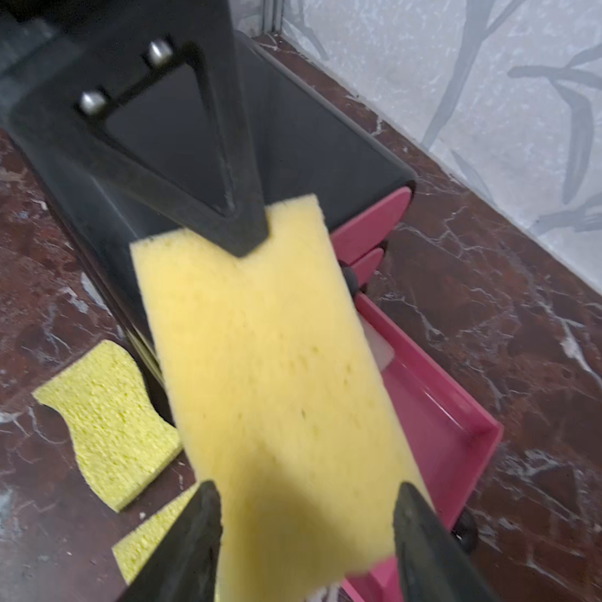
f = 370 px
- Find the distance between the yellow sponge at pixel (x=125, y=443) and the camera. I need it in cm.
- Approx. 27.4 centimeters
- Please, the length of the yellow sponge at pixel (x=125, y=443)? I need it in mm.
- Approx. 111 millimeters
